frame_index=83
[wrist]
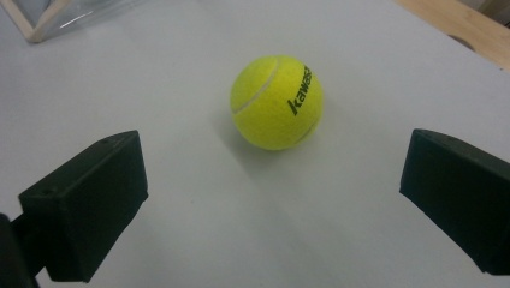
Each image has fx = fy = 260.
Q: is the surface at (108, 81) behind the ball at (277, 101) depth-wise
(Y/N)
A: Y
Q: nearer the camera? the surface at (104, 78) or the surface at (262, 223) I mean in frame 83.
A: the surface at (262, 223)
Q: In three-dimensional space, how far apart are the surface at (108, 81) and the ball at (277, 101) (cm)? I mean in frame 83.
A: 16.9 cm
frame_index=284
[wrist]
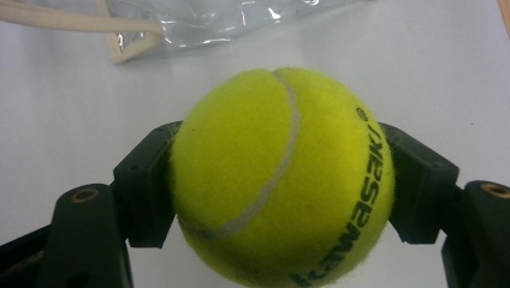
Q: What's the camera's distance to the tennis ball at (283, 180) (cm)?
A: 6.1 cm
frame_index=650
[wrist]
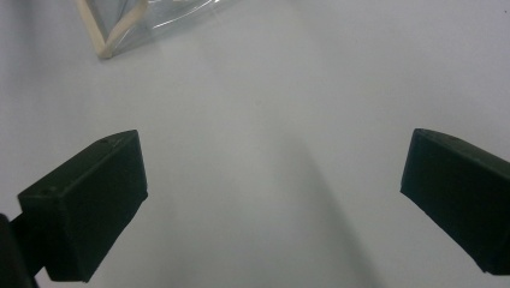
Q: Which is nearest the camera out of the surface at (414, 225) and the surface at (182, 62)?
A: the surface at (414, 225)
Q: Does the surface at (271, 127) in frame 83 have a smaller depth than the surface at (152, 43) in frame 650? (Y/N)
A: Y
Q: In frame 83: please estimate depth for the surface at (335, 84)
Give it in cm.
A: 23.9 cm
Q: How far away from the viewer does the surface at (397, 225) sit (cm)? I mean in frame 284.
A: 8.4 cm
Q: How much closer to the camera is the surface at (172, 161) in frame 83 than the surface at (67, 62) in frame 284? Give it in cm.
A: 4.3 cm
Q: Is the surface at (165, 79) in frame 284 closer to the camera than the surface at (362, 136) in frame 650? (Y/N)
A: N
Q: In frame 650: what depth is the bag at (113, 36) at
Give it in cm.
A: 21.2 cm
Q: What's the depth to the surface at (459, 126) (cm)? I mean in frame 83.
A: 21.9 cm
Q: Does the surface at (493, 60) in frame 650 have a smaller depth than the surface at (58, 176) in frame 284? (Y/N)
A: Y
